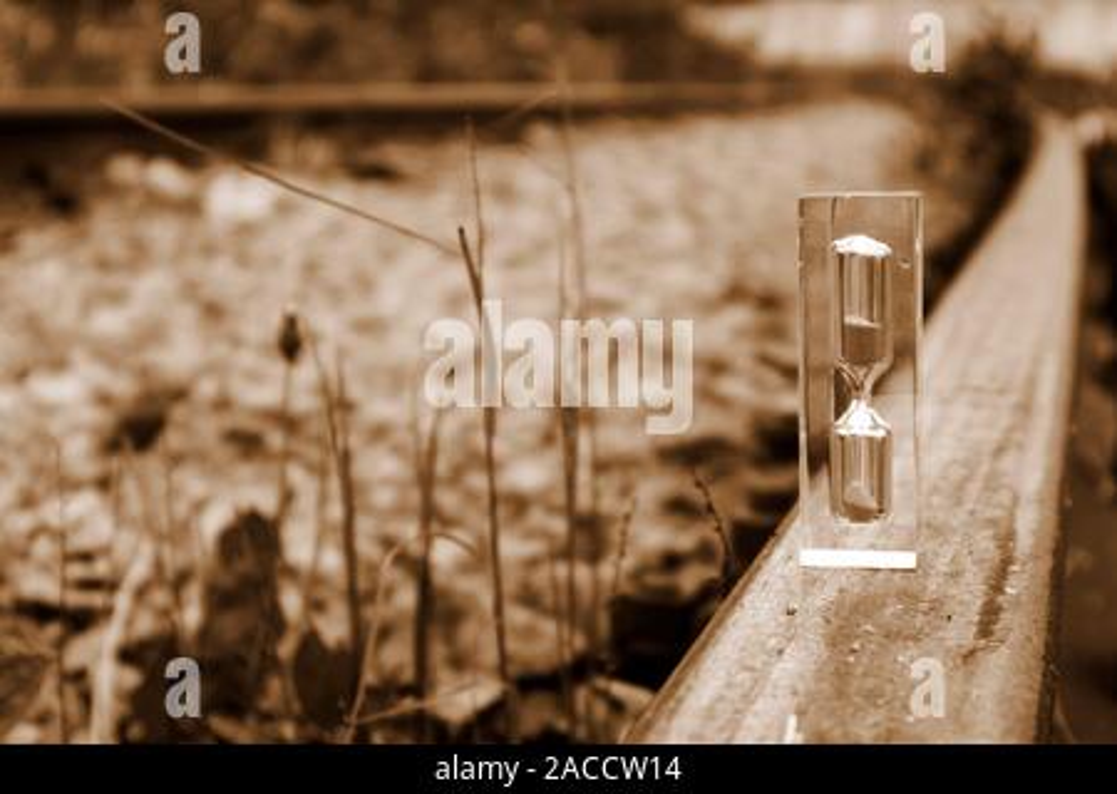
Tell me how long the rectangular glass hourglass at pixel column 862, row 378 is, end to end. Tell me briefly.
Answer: Around 10.1 centimeters, longest side.
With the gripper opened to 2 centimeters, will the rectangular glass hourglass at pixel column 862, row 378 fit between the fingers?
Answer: no
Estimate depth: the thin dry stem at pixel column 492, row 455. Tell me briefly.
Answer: Depth: 71.3 centimeters.
